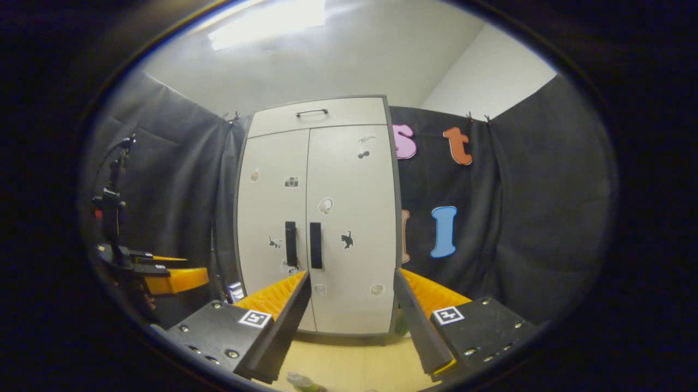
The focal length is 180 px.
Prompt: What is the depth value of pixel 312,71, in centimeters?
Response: 150.8 cm

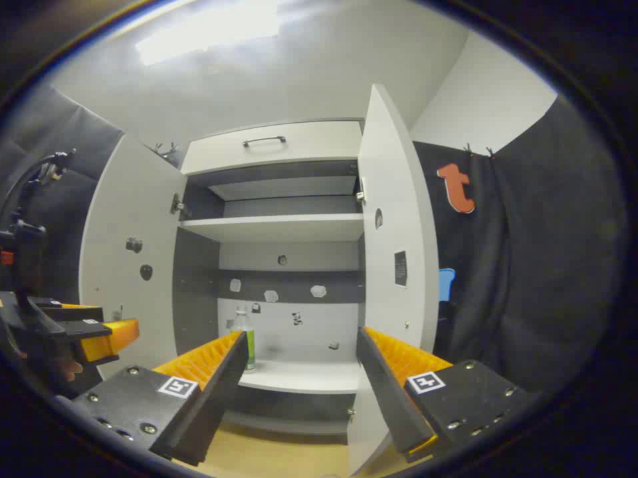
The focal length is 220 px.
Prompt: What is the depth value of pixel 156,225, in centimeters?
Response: 38.8 cm

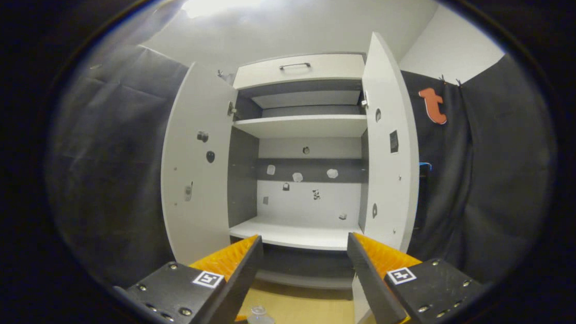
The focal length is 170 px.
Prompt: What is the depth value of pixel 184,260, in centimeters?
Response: 30.0 cm

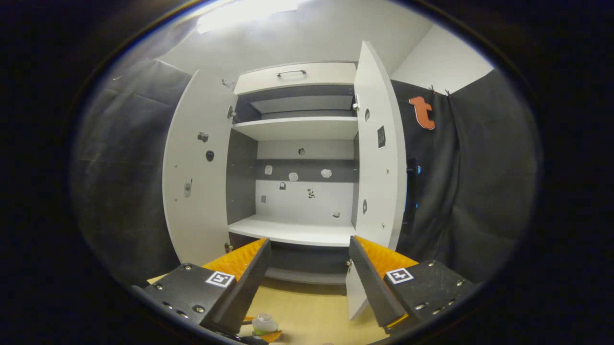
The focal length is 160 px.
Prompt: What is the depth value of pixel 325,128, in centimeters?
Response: 59.0 cm

